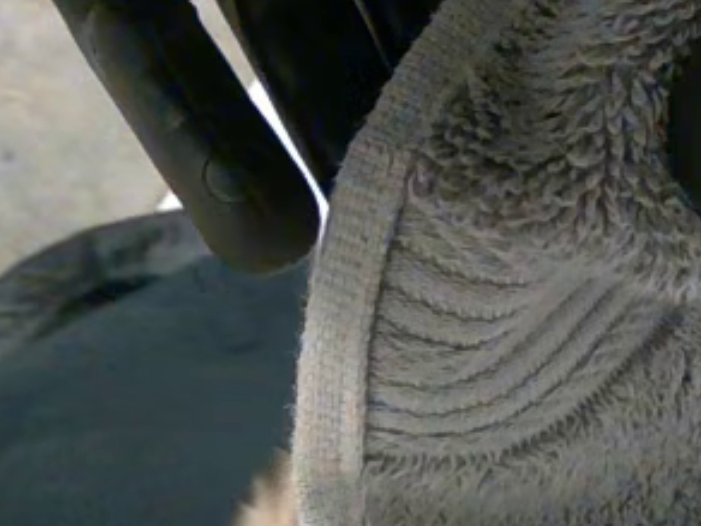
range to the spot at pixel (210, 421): 365 mm
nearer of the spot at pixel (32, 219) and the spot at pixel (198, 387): the spot at pixel (198, 387)
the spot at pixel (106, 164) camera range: 693 mm
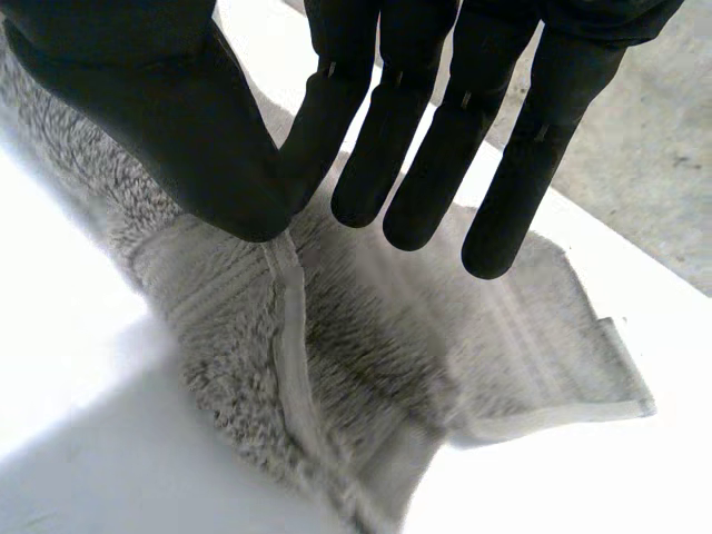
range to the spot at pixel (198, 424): 233 mm
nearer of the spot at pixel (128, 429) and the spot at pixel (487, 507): the spot at pixel (128, 429)
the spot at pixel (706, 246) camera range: 522 mm
